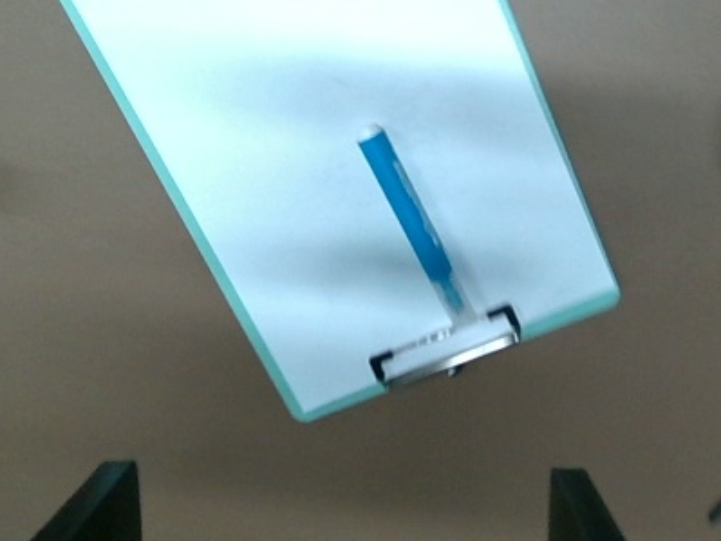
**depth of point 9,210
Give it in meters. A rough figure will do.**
0.44

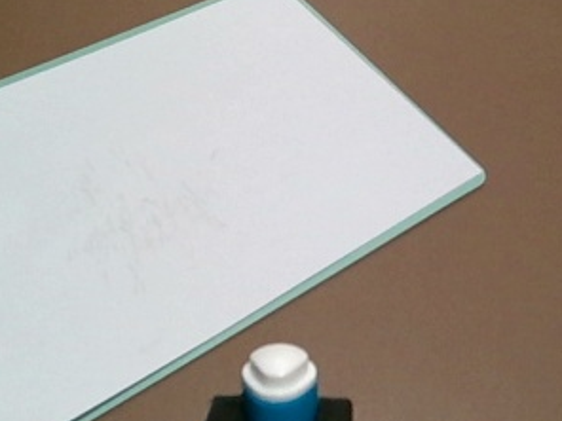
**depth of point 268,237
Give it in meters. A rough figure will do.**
0.38

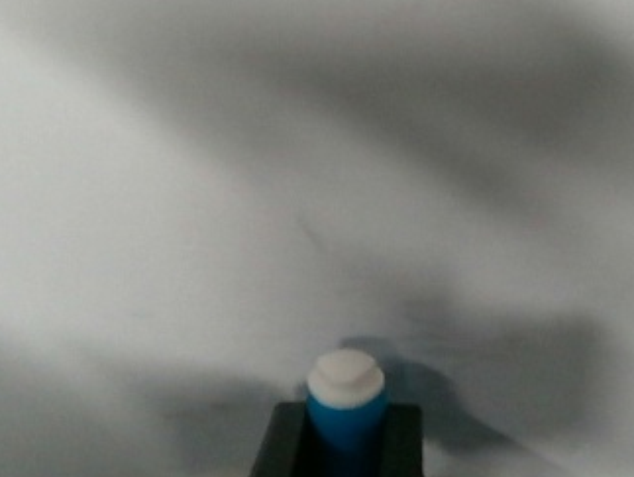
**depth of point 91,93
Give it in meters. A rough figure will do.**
0.16

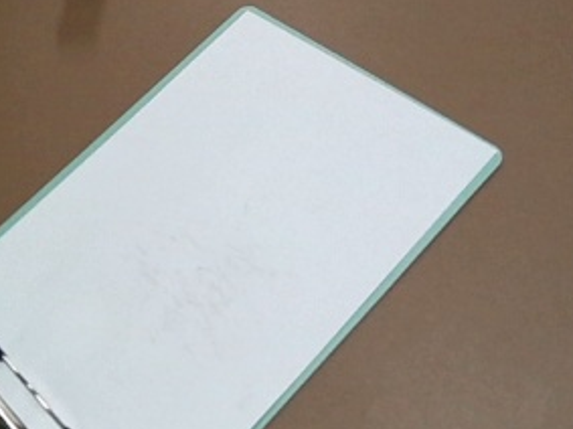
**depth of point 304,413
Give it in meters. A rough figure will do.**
0.41

